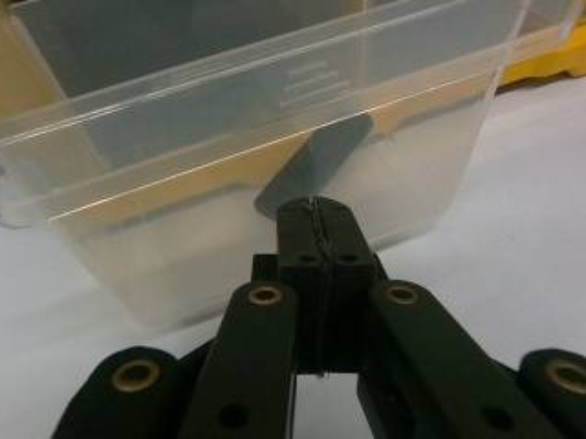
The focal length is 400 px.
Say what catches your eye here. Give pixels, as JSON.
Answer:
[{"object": "clear drawer", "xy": [251, 165]}]

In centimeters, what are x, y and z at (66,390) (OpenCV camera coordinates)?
(-7.7, 5.9, 13.1)

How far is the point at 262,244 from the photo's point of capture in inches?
4.76

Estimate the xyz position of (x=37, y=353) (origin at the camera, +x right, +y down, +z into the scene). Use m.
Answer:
(-0.094, 0.049, 0.140)

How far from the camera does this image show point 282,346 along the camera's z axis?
0.060m

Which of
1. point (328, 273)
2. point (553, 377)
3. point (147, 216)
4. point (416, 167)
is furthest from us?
point (416, 167)

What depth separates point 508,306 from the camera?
0.144 m

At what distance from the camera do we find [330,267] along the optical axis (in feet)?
0.260

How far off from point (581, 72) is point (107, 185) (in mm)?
250

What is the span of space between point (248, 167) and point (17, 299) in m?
0.121

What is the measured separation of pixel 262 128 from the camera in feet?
0.269

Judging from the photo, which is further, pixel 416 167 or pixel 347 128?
pixel 416 167

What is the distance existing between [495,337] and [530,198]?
0.228 feet

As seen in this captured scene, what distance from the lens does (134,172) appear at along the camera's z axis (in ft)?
0.282

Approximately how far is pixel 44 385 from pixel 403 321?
0.130m

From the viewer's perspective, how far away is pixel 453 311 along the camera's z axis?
0.472 ft

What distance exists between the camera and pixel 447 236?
0.164m

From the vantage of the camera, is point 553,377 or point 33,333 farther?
point 33,333
